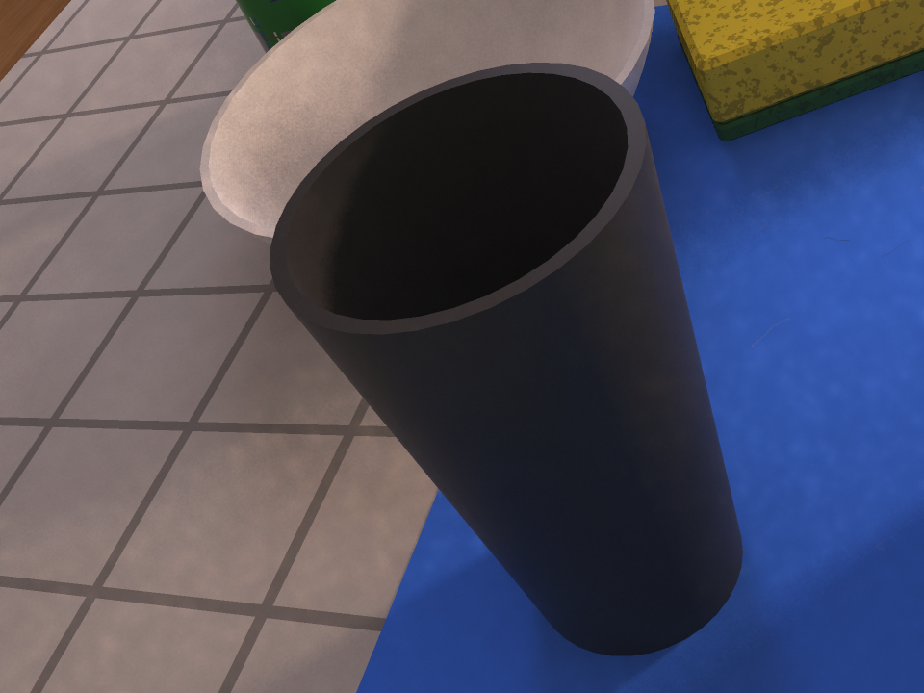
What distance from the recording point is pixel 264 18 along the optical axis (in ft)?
1.479

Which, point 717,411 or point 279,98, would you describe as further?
point 279,98

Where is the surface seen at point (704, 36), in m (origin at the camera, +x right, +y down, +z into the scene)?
(0.069, -0.088, 0.366)

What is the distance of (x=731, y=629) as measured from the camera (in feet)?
0.862

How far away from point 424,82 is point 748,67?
126mm

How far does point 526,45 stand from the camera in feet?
1.406

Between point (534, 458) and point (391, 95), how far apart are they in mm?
253

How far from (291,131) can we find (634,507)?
239mm

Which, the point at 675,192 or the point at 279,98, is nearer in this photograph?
the point at 675,192

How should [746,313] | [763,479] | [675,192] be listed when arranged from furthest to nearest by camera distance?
[675,192] > [746,313] > [763,479]

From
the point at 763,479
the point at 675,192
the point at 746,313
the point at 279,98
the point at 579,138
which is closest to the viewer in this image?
the point at 579,138

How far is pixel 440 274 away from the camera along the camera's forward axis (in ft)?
0.837

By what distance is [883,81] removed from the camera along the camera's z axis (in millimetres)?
363

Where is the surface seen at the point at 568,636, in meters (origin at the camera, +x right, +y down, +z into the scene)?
(0.023, 0.061, 0.272)

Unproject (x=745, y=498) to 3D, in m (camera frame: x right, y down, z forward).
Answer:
(0.063, 0.034, 0.284)

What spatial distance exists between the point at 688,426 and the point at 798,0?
0.178 meters

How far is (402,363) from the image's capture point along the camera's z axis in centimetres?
19.8

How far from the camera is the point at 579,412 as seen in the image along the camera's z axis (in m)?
0.209

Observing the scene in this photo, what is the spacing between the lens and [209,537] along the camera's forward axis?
1.121 ft

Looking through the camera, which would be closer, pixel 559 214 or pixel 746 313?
pixel 559 214

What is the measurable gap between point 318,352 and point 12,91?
30.8cm

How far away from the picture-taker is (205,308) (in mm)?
418

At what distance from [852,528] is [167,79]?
0.381 metres
